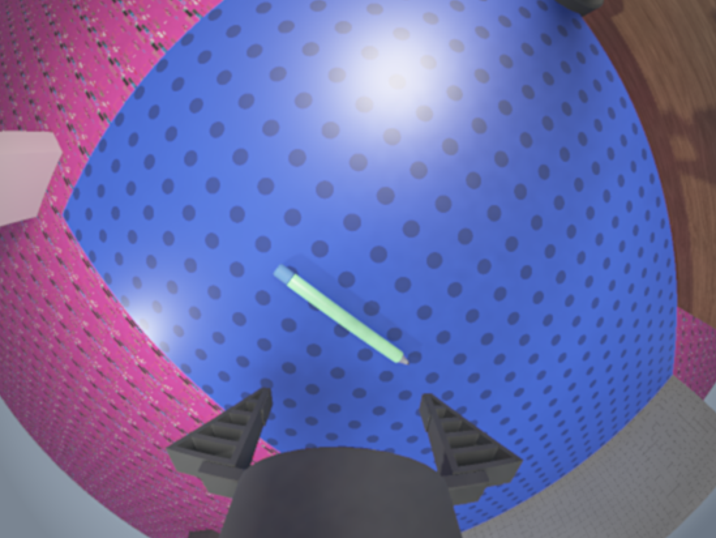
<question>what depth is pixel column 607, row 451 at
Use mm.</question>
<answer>301mm</answer>
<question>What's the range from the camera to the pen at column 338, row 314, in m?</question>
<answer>0.206m</answer>
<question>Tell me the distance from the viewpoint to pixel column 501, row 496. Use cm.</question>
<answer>31.4cm</answer>
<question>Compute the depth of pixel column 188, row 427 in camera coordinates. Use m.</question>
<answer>1.126m</answer>
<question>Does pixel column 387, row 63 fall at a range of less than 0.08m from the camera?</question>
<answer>No</answer>
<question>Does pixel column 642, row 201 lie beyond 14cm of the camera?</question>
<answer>Yes</answer>
